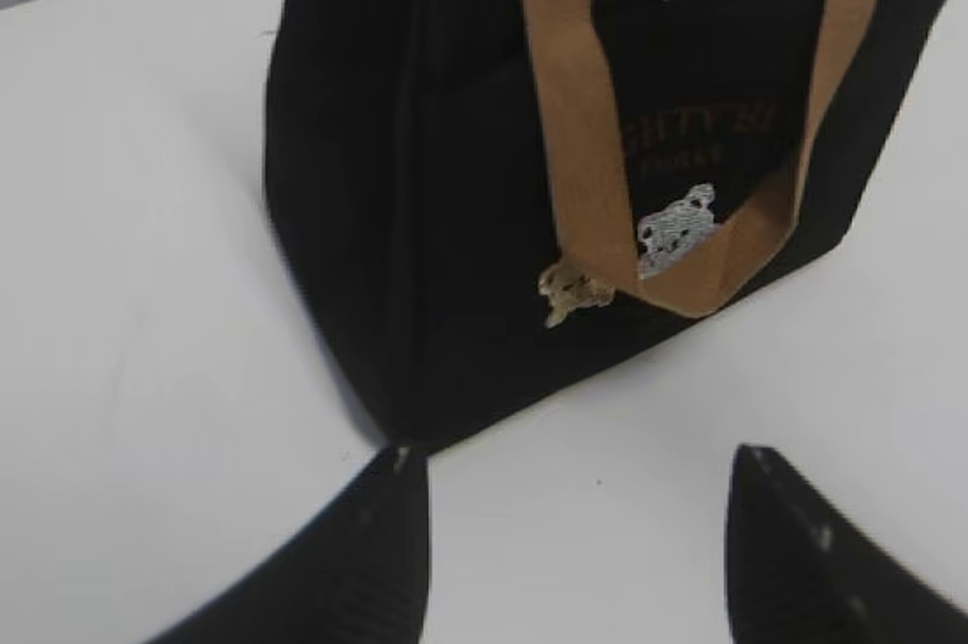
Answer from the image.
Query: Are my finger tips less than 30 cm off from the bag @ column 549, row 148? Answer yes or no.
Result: yes
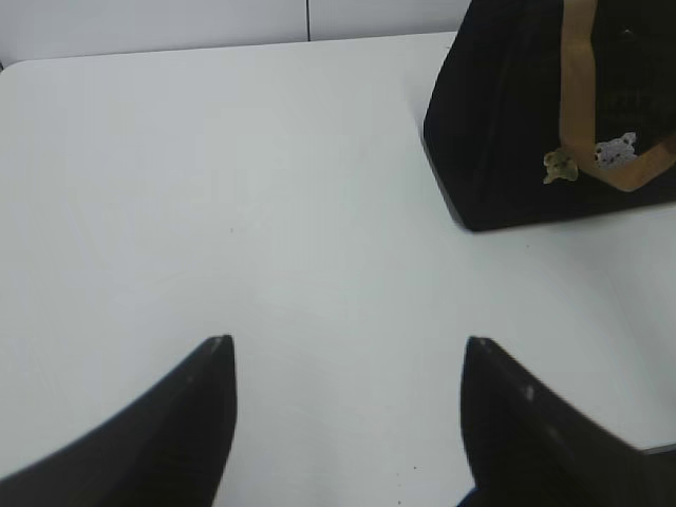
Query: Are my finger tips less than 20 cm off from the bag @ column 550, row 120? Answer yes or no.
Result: no
